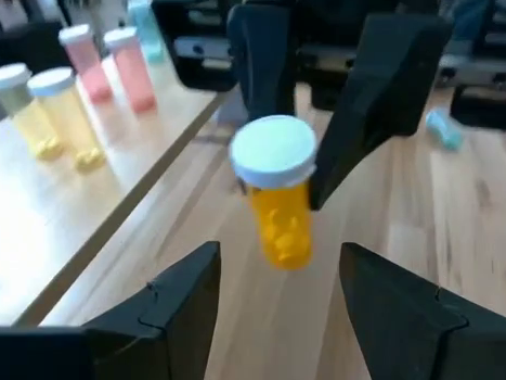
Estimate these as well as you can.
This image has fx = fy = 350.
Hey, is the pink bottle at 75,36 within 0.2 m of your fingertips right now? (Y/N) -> N
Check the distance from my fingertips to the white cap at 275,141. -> 0.037 m
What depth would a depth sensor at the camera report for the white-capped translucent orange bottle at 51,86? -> 0.204 m
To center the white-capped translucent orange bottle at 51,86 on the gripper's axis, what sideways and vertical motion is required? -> Left: 0.130 m / up: 0.047 m
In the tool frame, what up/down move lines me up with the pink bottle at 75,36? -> Up: 0.084 m
